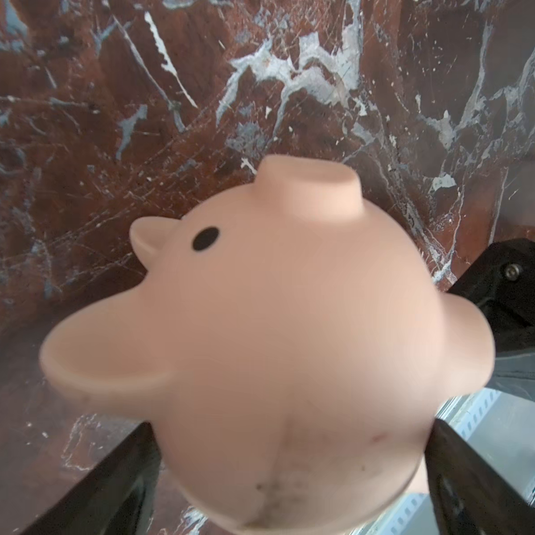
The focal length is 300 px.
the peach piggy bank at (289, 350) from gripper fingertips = 4.7 centimetres.
